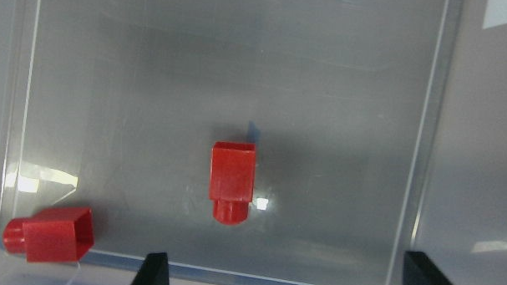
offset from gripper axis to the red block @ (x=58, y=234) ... Left: 15 cm, down: 4 cm.
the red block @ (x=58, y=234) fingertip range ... 19 cm.
